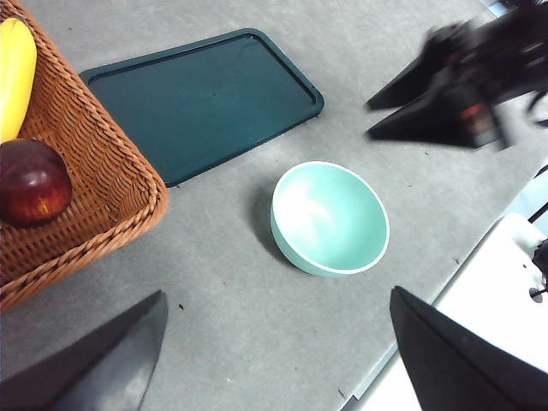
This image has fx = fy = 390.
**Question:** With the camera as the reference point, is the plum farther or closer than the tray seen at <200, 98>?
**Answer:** closer

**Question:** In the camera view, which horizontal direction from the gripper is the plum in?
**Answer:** left

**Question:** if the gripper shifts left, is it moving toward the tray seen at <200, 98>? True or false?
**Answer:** True.

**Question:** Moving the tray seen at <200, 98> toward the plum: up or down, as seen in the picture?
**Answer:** down

